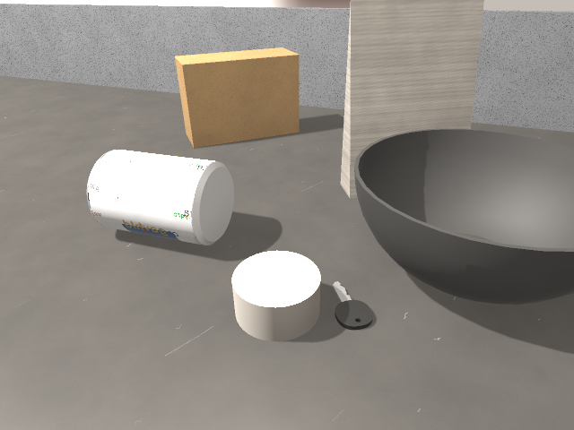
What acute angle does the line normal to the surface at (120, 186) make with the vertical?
About 54°
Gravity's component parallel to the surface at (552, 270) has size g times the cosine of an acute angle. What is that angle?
About 8°
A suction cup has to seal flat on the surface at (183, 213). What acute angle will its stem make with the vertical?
About 76°
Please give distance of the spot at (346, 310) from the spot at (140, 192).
About 190 mm
